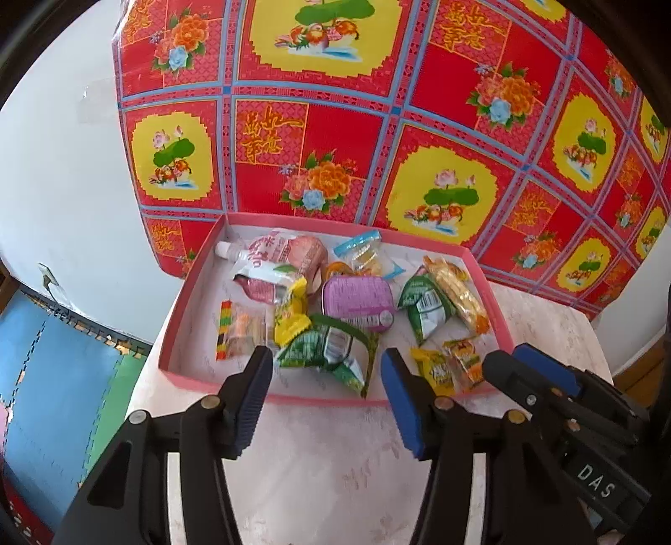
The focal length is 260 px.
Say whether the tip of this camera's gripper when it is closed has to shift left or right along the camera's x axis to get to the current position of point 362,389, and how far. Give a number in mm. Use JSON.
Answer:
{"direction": "right", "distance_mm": 24}

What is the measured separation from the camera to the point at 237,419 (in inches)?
2.98

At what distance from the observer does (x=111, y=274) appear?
388mm

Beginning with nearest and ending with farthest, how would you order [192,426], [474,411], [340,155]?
1. [192,426]
2. [474,411]
3. [340,155]

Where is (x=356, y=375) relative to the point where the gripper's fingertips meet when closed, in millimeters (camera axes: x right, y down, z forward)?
(20, 22, 25)

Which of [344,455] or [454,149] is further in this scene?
[454,149]

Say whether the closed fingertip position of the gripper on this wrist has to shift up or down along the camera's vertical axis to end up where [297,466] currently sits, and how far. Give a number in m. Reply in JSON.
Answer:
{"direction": "down", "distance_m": 0.081}

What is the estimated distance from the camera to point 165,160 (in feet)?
0.705

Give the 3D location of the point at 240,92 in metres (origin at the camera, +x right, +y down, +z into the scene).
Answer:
(-0.073, -0.167, 0.166)

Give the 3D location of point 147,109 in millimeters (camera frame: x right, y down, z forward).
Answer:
(-181, -181, 168)

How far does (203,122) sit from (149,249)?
0.758 feet

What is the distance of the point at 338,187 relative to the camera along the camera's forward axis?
0.775 ft

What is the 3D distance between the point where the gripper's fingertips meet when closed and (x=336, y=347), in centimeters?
2.4

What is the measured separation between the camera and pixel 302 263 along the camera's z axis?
208mm

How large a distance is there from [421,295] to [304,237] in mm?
116

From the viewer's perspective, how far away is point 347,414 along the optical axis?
0.163m

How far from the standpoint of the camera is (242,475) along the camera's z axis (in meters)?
0.123

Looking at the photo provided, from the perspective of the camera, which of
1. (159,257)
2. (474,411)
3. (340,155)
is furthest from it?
(159,257)

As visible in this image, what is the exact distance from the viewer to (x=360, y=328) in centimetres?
17.6

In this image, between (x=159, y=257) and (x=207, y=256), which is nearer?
(x=207, y=256)

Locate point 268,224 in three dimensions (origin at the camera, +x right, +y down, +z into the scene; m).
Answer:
(-0.057, -0.062, 0.251)

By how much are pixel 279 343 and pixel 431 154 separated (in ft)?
0.680

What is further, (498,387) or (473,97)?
(473,97)

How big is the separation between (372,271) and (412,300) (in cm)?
4.7

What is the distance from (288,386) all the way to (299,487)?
0.238 feet

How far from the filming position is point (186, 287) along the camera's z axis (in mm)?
176

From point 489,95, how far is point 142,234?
452mm
